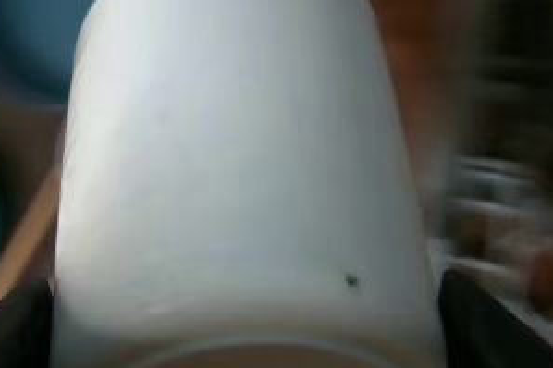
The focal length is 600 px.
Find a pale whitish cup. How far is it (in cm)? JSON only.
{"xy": [248, 322], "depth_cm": 7.3}
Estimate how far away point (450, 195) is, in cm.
32.0
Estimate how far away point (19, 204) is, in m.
0.404
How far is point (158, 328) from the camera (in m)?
0.074
